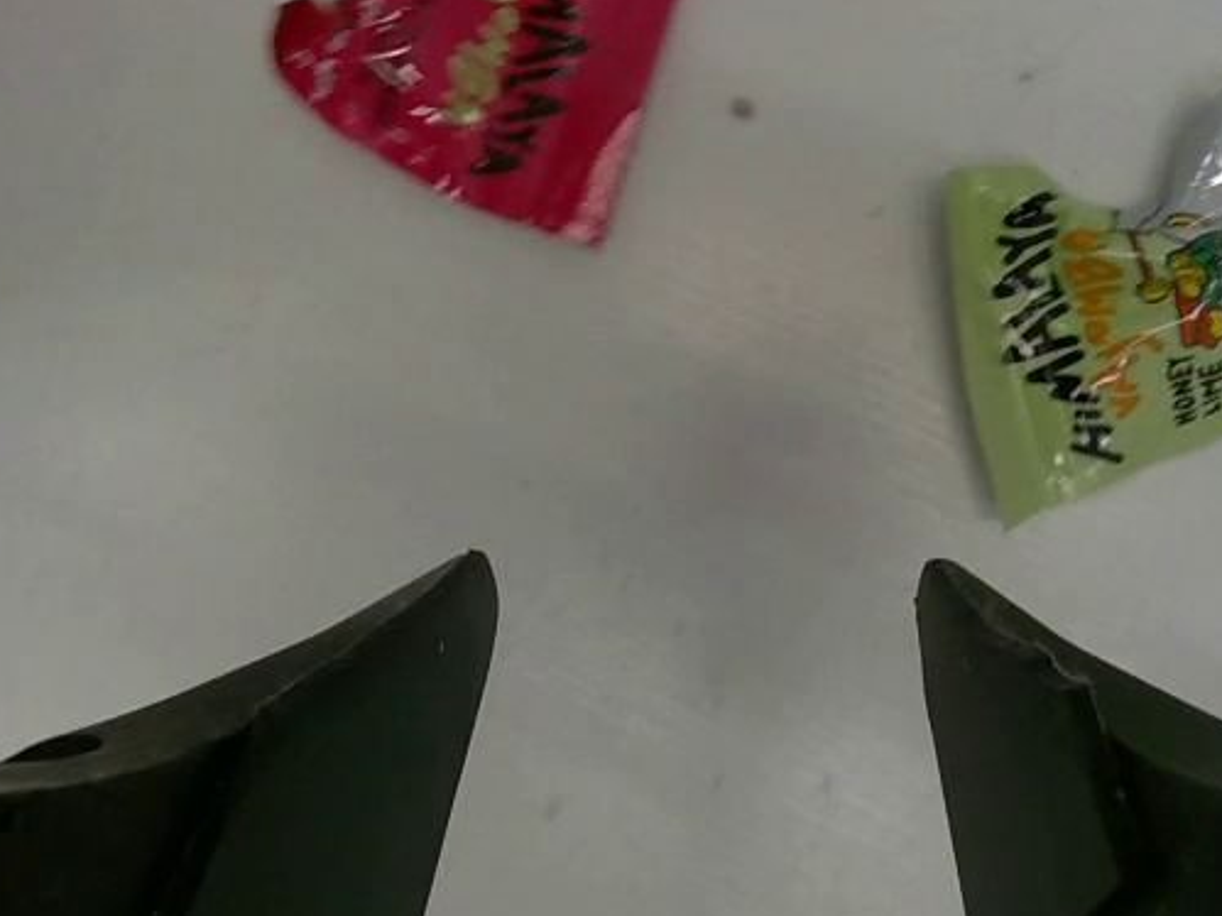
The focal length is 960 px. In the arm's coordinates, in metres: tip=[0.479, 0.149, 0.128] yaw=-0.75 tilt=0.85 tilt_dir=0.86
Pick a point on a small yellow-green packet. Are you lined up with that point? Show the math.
Small yellow-green packet: pixel (1127, 339)
Going straight down, the gripper lands at: (738, 522)
Gap right in the picture ≈ 0.097 m
Gap up in the picture ≈ 0.048 m
Picture right, in the arm's axes = (cos(yaw), sin(yaw)) = (cos(-0.75), sin(-0.75)) = (0.732, -0.682)
Picture up, in the arm's axes = (-sin(yaw), cos(yaw)) = (0.682, 0.732)
Move = gap right * picture right + gap up * picture up = 0.097 * (0.732, -0.682) + 0.048 * (0.682, 0.732) = (0.104, -0.031) m
New position = tip + move = (0.479, 0.149) + (0.104, -0.031) = (0.583, 0.118) m
Length of the move = sqrt(0.104^2 + (-0.031)^2) = 0.109 m
Lined up (within 0.02 m)? 0.109 >= 0.02, so no
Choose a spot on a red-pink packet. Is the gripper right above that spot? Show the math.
Red-pink packet: pixel (486, 45)
Going straight down, the gripper lands at: (738, 522)
Gap right in the picture ≈ -0.065 m
Gap up in the picture ≈ 0.123 m
Picture right, in the arm's axes = (cos(yaw), sin(yaw)) = (cos(-0.75), sin(-0.75)) = (0.732, -0.682)
Picture up, in the arm's axes = (-sin(yaw), cos(yaw)) = (0.682, 0.732)
Move = gap right * picture right + gap up * picture up = -0.065 * (0.732, -0.682) + 0.123 * (0.682, 0.732) = (0.036, 0.134) m
New position = tip + move = (0.479, 0.149) + (0.036, 0.134) = (0.515, 0.283) m
Length of the move = sqrt(0.036^2 + 0.134^2) = 0.139 m
Lined up (within 0.02 m)? 0.139 >= 0.02, so no
